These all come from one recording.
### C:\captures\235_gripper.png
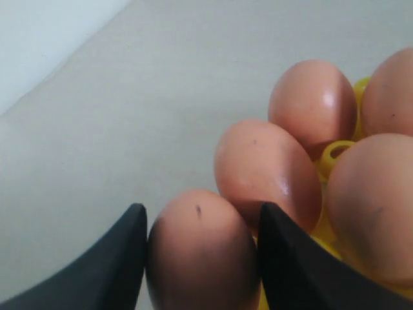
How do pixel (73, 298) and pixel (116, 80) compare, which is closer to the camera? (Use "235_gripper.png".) Pixel (73, 298)
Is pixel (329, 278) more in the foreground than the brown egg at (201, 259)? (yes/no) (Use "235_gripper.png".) Yes
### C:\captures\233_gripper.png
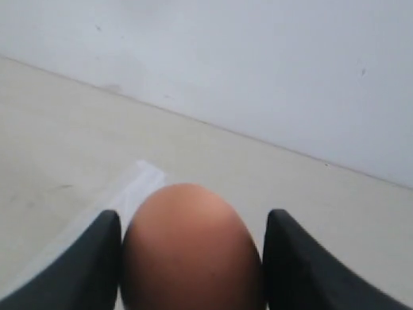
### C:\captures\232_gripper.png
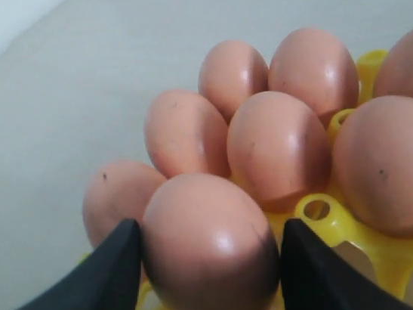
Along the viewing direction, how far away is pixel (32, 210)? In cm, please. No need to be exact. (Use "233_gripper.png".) Roughly 29 cm
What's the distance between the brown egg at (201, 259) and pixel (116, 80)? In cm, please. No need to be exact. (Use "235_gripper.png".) Roughly 40 cm
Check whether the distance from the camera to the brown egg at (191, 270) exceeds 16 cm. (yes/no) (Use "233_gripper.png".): No
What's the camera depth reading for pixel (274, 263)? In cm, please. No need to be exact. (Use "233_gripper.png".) Roughly 11 cm
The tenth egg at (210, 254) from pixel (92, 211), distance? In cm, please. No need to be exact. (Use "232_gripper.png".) Roughly 7 cm
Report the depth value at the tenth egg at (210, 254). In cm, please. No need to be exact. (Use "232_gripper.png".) Roughly 10 cm
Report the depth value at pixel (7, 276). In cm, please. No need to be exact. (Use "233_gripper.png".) Roughly 25 cm
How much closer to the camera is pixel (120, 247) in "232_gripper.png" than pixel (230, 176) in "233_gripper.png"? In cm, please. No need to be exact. 25 cm
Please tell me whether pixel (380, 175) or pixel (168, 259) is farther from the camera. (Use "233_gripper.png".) Pixel (380, 175)
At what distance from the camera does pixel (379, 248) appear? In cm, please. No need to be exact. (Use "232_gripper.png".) Roughly 13 cm
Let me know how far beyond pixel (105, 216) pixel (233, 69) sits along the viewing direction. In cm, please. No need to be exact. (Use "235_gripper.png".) Roughly 7 cm
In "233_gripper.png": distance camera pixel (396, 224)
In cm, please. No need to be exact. Roughly 35 cm
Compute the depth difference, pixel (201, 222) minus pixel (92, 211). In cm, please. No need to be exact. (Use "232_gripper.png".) Roughly -5 cm
